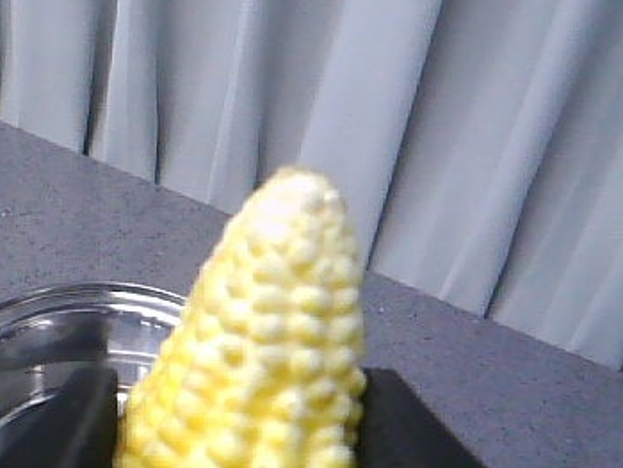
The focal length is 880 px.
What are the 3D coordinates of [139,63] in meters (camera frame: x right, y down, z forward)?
(-0.173, -0.172, 0.872)

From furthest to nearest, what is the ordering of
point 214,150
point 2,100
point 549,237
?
point 2,100 > point 214,150 > point 549,237

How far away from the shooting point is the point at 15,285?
0.78 m

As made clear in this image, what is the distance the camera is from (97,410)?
0.10 metres

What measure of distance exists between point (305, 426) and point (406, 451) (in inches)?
0.52

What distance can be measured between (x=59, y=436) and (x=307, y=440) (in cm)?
2.8

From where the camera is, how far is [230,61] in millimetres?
850

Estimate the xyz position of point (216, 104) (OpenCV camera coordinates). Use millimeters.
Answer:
(-98, -132, 888)

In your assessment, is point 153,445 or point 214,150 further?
point 214,150

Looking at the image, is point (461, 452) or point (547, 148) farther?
point (547, 148)

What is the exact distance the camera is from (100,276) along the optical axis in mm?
814

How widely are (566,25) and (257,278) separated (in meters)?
0.65

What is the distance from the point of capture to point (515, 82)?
0.76 m

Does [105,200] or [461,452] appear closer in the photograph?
[461,452]

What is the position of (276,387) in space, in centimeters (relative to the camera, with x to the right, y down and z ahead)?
(-0.4, 1.8, 10.4)

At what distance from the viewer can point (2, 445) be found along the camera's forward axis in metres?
0.57

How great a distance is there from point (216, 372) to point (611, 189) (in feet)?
2.38

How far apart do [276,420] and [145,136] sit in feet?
2.79

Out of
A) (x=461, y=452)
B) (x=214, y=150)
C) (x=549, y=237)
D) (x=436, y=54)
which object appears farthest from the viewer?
(x=214, y=150)

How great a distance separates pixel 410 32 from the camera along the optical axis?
2.452 feet

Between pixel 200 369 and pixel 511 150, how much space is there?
2.275ft

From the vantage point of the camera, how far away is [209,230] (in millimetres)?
902

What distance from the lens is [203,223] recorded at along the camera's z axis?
911mm
